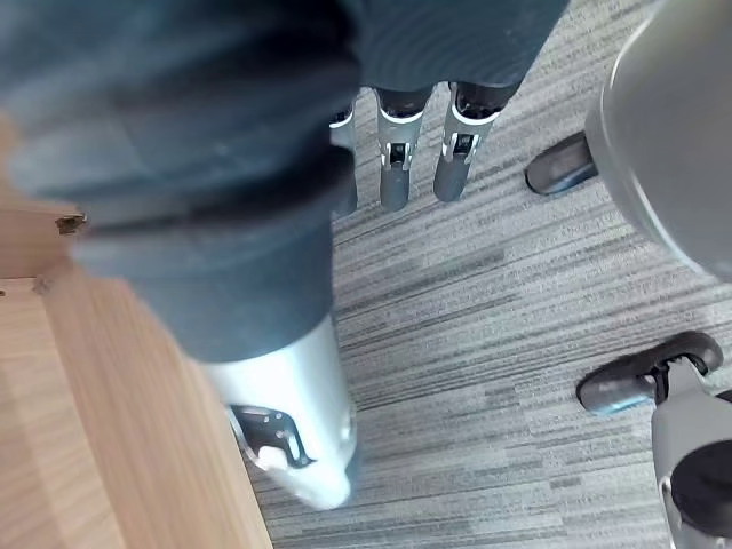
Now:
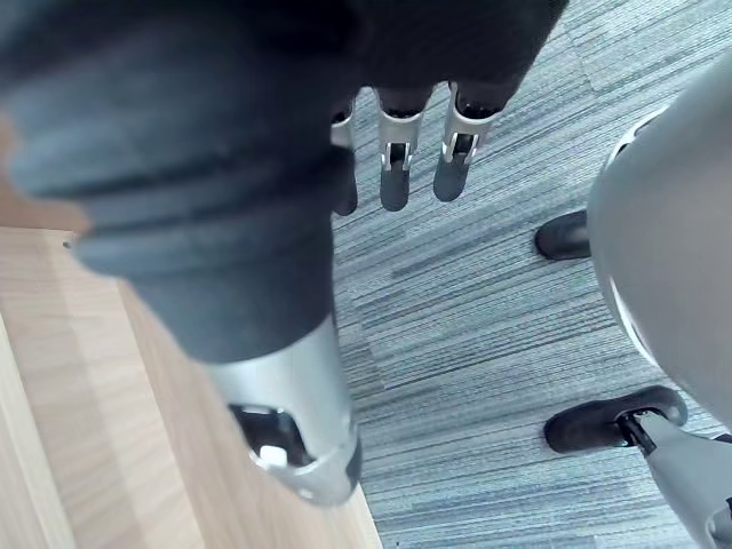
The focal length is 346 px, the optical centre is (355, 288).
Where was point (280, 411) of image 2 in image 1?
on the gripper
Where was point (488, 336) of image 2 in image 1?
[362, 391]
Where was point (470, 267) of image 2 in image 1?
[348, 329]
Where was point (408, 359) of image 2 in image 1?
hidden
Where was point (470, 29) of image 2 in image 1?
on the gripper
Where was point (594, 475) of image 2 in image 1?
[444, 515]
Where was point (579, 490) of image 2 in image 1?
[433, 526]
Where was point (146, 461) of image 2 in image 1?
[72, 486]
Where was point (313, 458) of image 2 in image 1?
on the gripper
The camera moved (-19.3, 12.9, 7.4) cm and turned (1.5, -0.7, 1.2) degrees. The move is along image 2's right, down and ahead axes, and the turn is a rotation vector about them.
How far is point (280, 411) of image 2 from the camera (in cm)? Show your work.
In image 1: it moves with the camera, so can't triangulate
Estimated depth ≈ 6.4 cm
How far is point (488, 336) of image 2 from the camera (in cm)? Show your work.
In image 1: (362, 391)
Lens distortion: small
With the camera's turn undone = (362, 391) rotated by (-1.5, 0.7, -1.2) degrees = (369, 401)
Parallax in x = 369 − 488 = -119 px
Pixels from centre = 369 − 355 = 14 px
Depth = (focal length × move right − pixels from centre × move ahead) ÷ parallax = (346 × (-19.3) − 14 × 7.4) ÷ (-119) = (-6677.8 − 103.6) ÷ (-119) = -6781.4 ÷ (-119) = 57.0 cm
